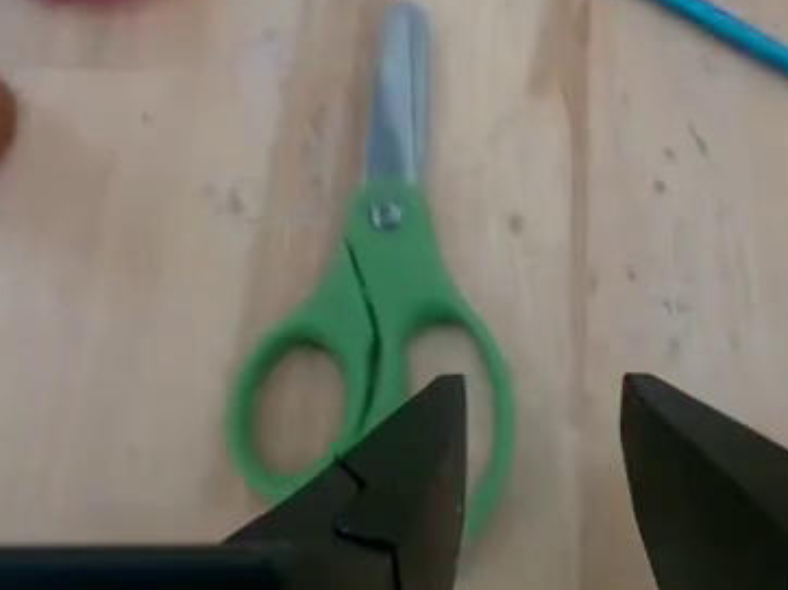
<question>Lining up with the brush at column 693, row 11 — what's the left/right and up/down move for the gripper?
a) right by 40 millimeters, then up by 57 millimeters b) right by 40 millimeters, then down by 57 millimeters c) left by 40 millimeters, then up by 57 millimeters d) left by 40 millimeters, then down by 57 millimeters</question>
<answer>a)</answer>
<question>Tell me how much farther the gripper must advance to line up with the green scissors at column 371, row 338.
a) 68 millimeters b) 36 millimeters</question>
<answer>b)</answer>
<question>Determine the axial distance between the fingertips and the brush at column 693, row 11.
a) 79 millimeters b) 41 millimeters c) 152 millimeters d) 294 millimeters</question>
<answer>a)</answer>
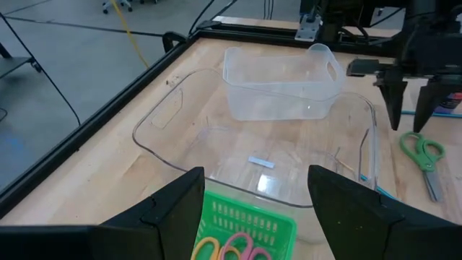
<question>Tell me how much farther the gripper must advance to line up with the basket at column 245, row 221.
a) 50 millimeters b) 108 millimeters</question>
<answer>b)</answer>
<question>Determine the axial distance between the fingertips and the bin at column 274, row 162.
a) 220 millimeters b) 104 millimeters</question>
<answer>a)</answer>
